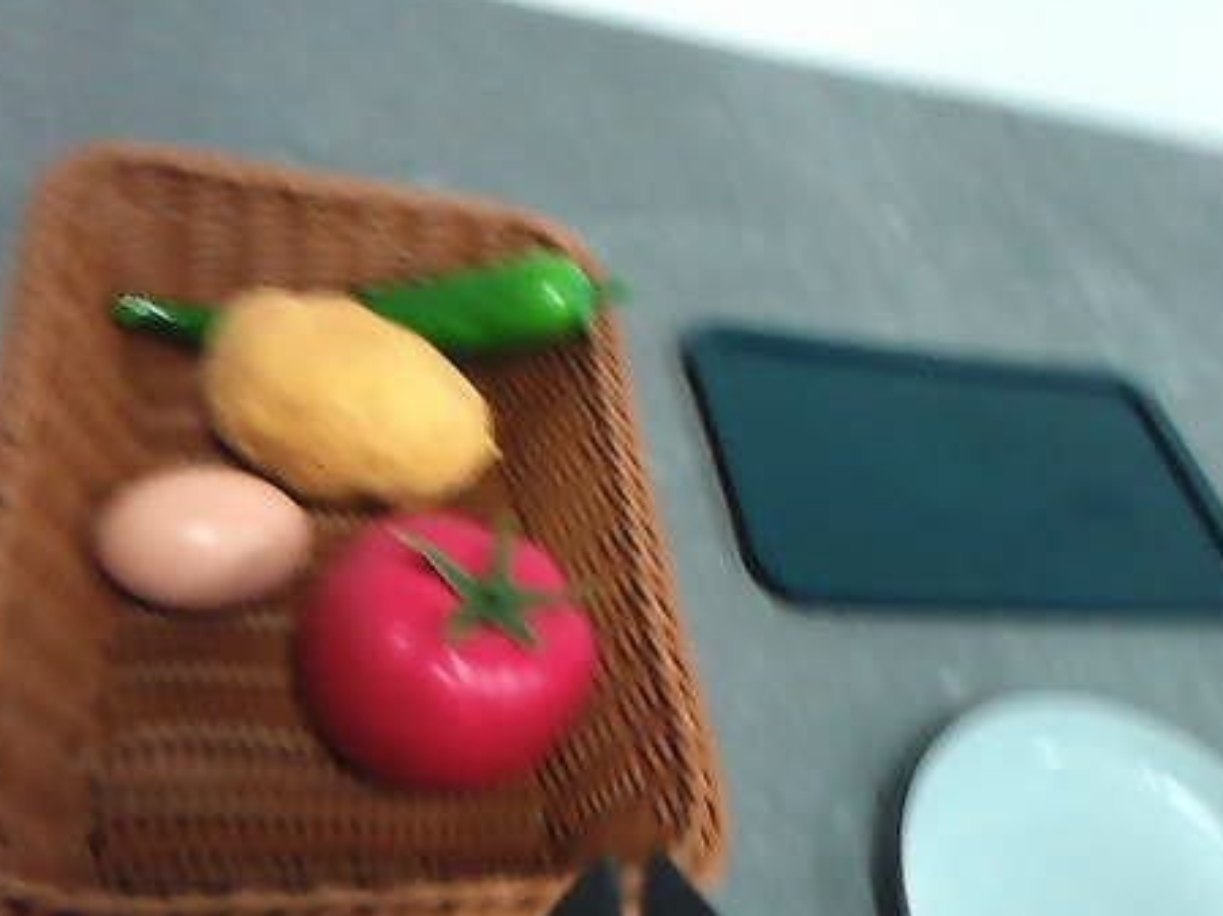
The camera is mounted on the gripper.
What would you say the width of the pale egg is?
43 millimetres
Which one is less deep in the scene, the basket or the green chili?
the basket
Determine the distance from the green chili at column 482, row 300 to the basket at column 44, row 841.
230 millimetres
